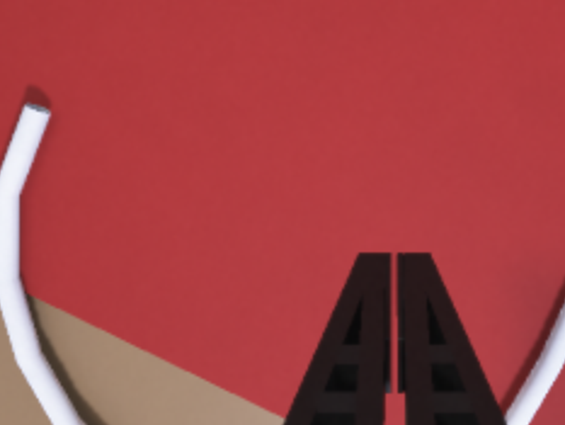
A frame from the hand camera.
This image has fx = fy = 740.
Input: how far away is point x=389, y=185 from the camera in this shot
(in cm) Reply in plain English.
Output: The estimated depth of point x=389, y=185 from the camera is 20.9cm.
Input: Next: point x=442, y=161 or point x=8, y=399, which is closer to the camera? Reply in plain English.
Output: Of point x=442, y=161 and point x=8, y=399, the camera is closer to point x=442, y=161.
Input: camera to point x=49, y=219 distance pls
(in cm) Reply in plain English.
Output: Looking through the camera, point x=49, y=219 is about 22.4cm away.
Input: Camera-to-point x=294, y=20 range in cm? Reply in plain English.
Output: The camera's distance to point x=294, y=20 comes out to 20.2cm.
Input: From this vantage point, how far off is point x=117, y=105 in cm? Reply in plain English.
Output: In this image, the depth of point x=117, y=105 is roughly 21.3cm.
